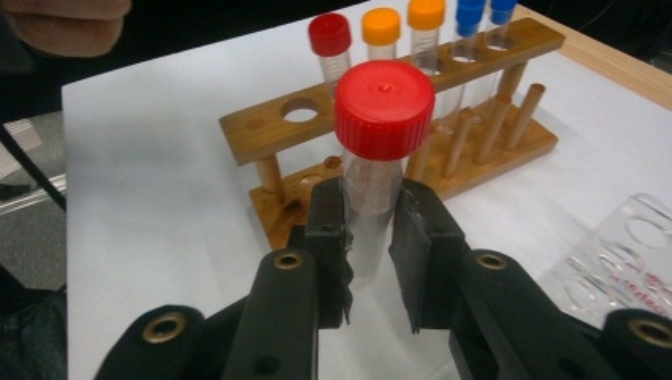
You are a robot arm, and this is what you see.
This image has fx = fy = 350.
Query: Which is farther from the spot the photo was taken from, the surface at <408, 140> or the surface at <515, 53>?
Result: surface at <515, 53>
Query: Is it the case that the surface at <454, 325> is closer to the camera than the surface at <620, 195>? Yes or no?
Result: yes
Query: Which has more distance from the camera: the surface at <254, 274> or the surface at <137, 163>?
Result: surface at <137, 163>
